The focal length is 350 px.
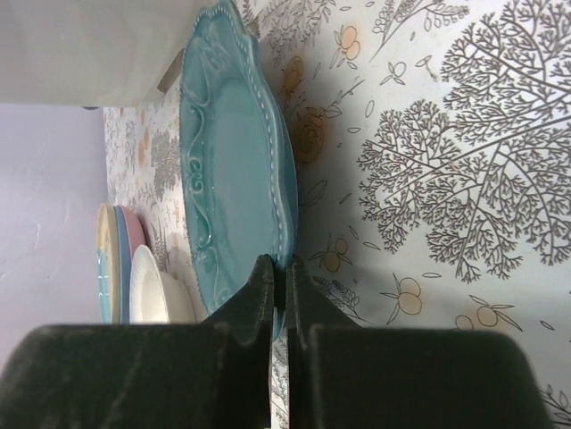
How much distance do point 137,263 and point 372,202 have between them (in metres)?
0.33

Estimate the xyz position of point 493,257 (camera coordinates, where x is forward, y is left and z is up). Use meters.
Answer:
(0.112, -0.067, -0.013)

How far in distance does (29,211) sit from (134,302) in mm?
527

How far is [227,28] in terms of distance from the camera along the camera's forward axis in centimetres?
17.6

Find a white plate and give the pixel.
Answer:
(156,286)

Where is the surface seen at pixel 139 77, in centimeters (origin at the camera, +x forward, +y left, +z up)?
(34.6, 14.6, 14.0)

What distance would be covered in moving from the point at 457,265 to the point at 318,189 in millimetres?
81

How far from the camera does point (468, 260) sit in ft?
0.39

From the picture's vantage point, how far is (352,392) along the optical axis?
0.101ft

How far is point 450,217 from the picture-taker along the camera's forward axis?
0.406 feet

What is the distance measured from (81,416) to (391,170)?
134 millimetres

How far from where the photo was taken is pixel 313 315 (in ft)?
0.27

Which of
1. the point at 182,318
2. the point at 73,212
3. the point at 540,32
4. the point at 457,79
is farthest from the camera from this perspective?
the point at 73,212

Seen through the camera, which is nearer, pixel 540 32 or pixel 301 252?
pixel 540 32

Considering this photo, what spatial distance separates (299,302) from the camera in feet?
0.30

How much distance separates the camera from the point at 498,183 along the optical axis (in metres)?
0.11

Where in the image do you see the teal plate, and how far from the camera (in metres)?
[232,170], 0.238 metres

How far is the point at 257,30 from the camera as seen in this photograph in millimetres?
227

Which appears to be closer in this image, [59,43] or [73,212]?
[59,43]
